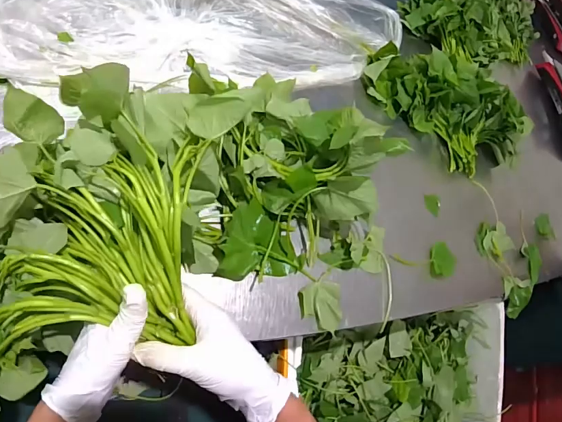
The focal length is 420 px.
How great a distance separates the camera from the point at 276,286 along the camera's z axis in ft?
1.72

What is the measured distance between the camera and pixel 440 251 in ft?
2.14

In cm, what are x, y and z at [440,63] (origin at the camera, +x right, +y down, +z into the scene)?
(31.1, -25.8, 70.4)

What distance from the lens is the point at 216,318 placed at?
33.8 centimetres

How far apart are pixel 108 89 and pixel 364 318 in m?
0.45

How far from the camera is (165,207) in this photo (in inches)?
12.74

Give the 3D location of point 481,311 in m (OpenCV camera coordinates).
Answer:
(0.530, 0.243, 0.963)

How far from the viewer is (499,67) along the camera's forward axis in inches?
44.62

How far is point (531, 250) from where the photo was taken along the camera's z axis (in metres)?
0.79

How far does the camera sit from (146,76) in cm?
53.3

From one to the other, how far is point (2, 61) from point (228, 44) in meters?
0.34

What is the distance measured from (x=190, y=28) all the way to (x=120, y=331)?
0.47m

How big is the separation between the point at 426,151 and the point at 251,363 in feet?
1.93

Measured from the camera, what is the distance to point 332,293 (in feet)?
1.78

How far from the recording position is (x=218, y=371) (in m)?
0.32

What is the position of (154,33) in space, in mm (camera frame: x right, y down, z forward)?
(-170, -256, 544)
